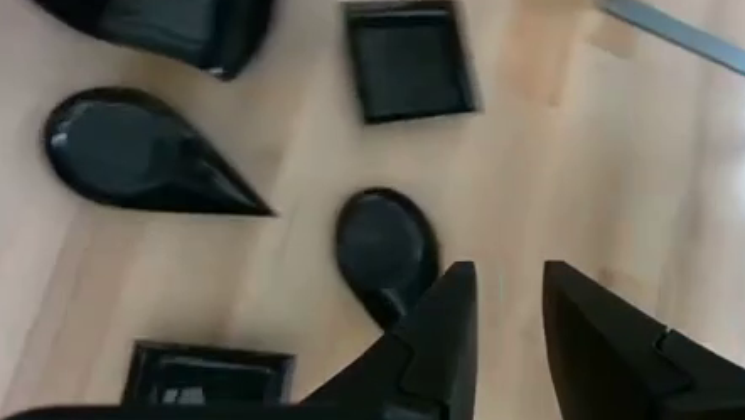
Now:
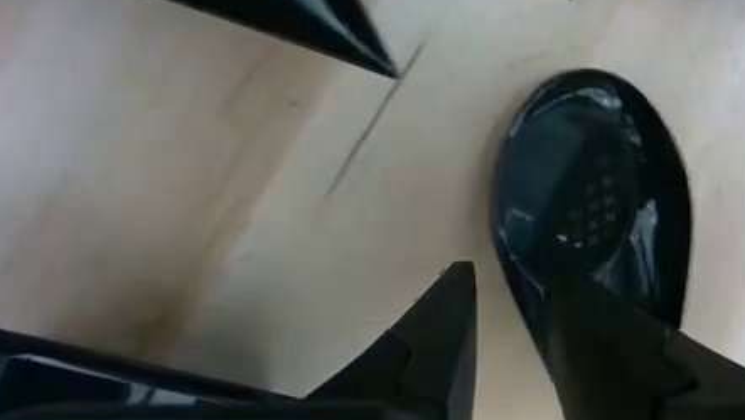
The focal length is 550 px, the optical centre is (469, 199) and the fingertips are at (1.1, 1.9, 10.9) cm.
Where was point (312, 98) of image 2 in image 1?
[255, 235]
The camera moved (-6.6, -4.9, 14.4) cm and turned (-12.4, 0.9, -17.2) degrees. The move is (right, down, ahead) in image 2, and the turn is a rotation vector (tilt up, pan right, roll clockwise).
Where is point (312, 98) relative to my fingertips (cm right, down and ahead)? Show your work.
In image 1: (255, 235)
Lens distortion: small
With the camera's turn undone = (255, 235) rotated by (12.4, -0.9, 17.2) degrees = (257, 48)
Shift in x = 257 - 312 = -55 px
Pixels from centre = 257 - 469 = -212 px
Depth = (focal length * move right - pixels from centre * move ahead) / shift = (550 * (-6.6) - (-212) * 14.4) / (-55) = (-3630 - (-3052.8)) / (-55) = -577.2 / (-55) = 10.5 cm
Right of the camera = (x - centre x) * depth / focal length = (312 - 469) * 10.5 / 550 = -3.0 cm
Down from the camera = (y - centre y) * depth / focal length = (98 - 199) * 10.5 / 550 = -1.9 cm
Offset = (right, down, depth) - fingertips = (-3.0, -1.9, 10.5) - (1.1, 1.9, 10.9) = (-4.1, -3.8, -0.4) cm
Between the fingers? no
